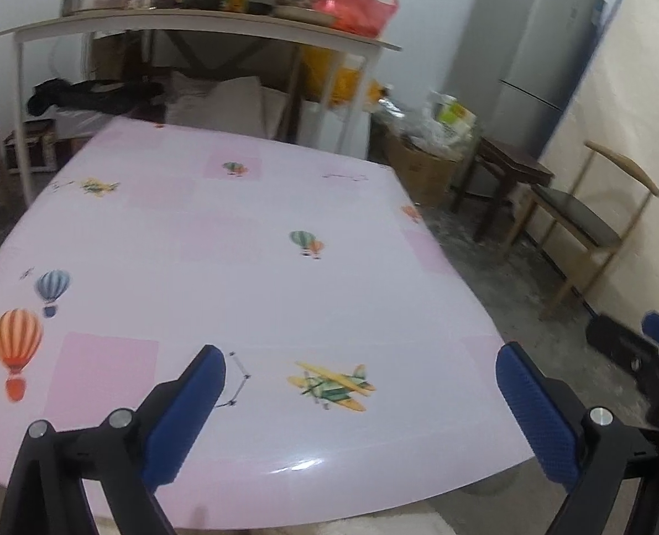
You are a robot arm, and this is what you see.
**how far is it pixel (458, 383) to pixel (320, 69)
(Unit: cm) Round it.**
Looks like 171 cm.

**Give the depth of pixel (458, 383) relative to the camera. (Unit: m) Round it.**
Close to 0.30 m.

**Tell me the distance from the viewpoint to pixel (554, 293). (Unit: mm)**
About 1351 mm from the camera.

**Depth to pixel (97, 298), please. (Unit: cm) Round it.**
It's about 27 cm away.

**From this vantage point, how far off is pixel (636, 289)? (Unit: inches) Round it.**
Around 41 in.

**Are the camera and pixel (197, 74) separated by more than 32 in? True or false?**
true

